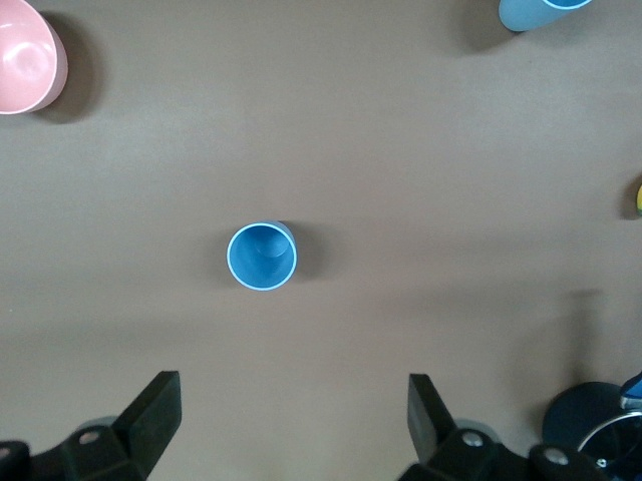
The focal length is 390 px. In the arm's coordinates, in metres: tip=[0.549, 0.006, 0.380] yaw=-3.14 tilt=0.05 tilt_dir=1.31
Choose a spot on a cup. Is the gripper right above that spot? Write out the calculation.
Cup: at (262, 251)
Spot straight below the gripper: (316, 240)
Offset right in the image ≈ -0.076 m
Offset up in the image ≈ -0.013 m
Image right, in the arm's axes = (cos(yaw), sin(yaw)) = (cos(-3.14), sin(-3.14)) = (-1.000, -0.002)
Image up, in the arm's axes = (-sin(yaw), cos(yaw)) = (0.002, -1.000)
Move = offset right × image right + offset up × image up = -0.076 × (-1.000, -0.002) + (-0.013) × (0.002, -1.000) = (0.076, 0.013) m
New position = tip + move = (0.549, 0.006) + (0.076, 0.013) = (0.625, 0.019) m
Length of the move = √(0.076² + 0.013²) = 0.077 m
Lined up (within 0.02 m)? 0.077 ≥ 0.02, so no
